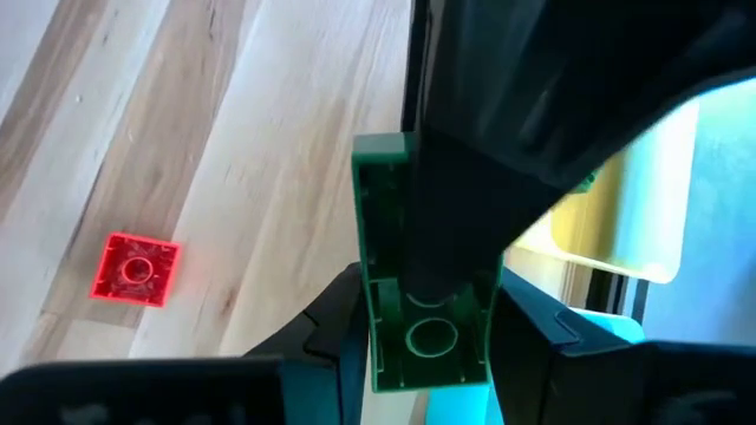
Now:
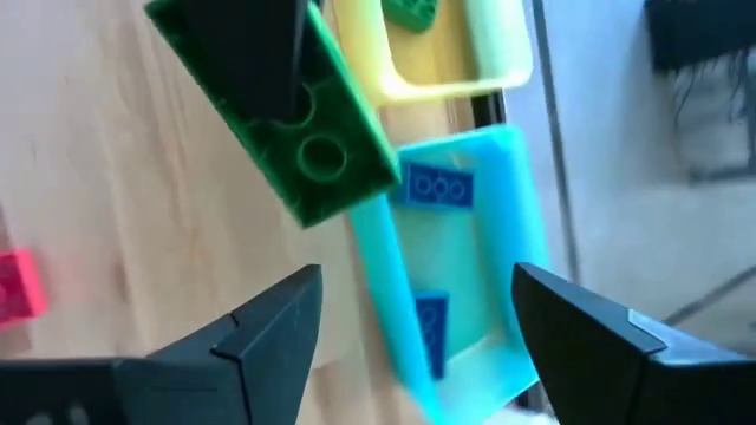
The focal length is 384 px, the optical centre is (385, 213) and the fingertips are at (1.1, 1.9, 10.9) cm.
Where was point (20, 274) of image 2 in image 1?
[172, 263]
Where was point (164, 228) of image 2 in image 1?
[284, 273]
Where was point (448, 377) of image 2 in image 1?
out of view
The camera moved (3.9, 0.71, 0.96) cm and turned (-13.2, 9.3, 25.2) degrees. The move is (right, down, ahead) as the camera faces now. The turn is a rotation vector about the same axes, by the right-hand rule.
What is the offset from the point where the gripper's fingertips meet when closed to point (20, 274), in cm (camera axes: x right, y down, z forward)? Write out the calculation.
Same point in image 1: (172, 263)
Lens distortion: small
Corrected for the turn = (172, 263) rotated by (13.2, -9.3, -25.2) degrees = (119, 284)
Disparity in x = 119 - 20 = 99 px
Pixels from centre = 119 - 385 = -266 px
Depth = (focal length * move right - pixels from centre * move ahead) / disparity = (384 * 3.9 - (-266) * 0.96) / 99 = (1497.6 - (-255.36)) / 99 = 1752.96 / 99 = 17.7 cm
Right of the camera: about -17.1 cm
Down from the camera: about 2.9 cm
Offset = (right, down, depth) - fingertips = (-17.1, 2.9, 17.7) - (1.1, 1.9, 10.9) = (-18.2, 1.0, 6.8) cm
Is that point where the fingertips would close? no
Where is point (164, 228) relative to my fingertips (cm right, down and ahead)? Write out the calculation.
Same point in image 1: (284, 273)
Lens distortion: small
Corrected for the turn = (284, 273) rotated by (13.2, -9.3, -25.2) degrees = (236, 240)
Disparity in x = 236 - 164 = 72 px
Pixels from centre = 236 - 385 = -149 px
Depth = (focal length * move right - pixels from centre * move ahead) / disparity = (384 * 3.9 - (-149) * 0.96) / 72 = (1497.6 - (-143.04)) / 72 = 1640.64 / 72 = 22.8 cm
Right of the camera: about -13.3 cm
Down from the camera: about 0.9 cm
Offset = (right, down, depth) - fingertips = (-13.3, 0.9, 22.8) - (1.1, 1.9, 10.9) = (-14.4, -1.0, 11.9) cm
Is that point where the fingertips would close? no
